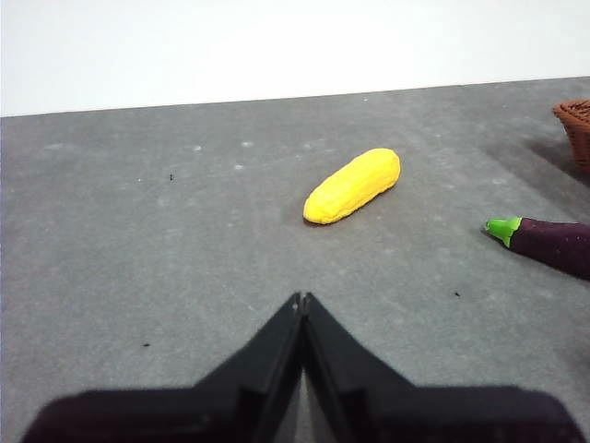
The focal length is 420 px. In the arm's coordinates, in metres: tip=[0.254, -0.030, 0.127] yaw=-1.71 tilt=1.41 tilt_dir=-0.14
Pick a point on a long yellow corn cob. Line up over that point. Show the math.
Long yellow corn cob: pixel (353, 185)
Spot straight below the gripper: below the picture
Gap right in the picture ≈ 0.046 m
Gap up in the picture ≈ 0.248 m
Picture right, in the arm's axes = (cos(yaw), sin(yaw)) = (cos(-1.71), sin(-1.71)) = (-0.139, -0.990)
Picture up, in the arm's axes = (-sin(yaw), cos(yaw)) = (0.990, -0.139)
Move = gap right × picture right + gap up × picture up = 0.046 × (-0.139, -0.990) + 0.248 × (0.990, -0.139) = (0.239, -0.080) m
New position = tip + move = (0.254, -0.030) + (0.239, -0.080) = (0.493, -0.110) m
Distance to move = √(0.239² + (-0.080)²) = 0.252 m
Already lined up (within 0.02 m)? 0.252 ≥ 0.02, so no
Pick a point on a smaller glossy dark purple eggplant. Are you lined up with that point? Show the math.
Smaller glossy dark purple eggplant: pixel (551, 245)
Spot straight below the gripper: below the picture
Gap right in the picture ≈ 0.191 m
Gap up in the picture ≈ 0.170 m
Picture right, in the arm's axes = (cos(yaw), sin(yaw)) = (cos(-1.71), sin(-1.71)) = (-0.139, -0.990)
Picture up, in the arm's axes = (-sin(yaw), cos(yaw)) = (0.990, -0.139)
Move = gap right × picture right + gap up × picture up = 0.191 × (-0.139, -0.990) + 0.170 × (0.990, -0.139) = (0.142, -0.213) m
New position = tip + move = (0.254, -0.030) + (0.142, -0.213) = (0.396, -0.243) m
Distance to move = √(0.142² + (-0.213)²) = 0.256 m
Lined up (within 0.02 m)? 0.256 ≥ 0.02, so no
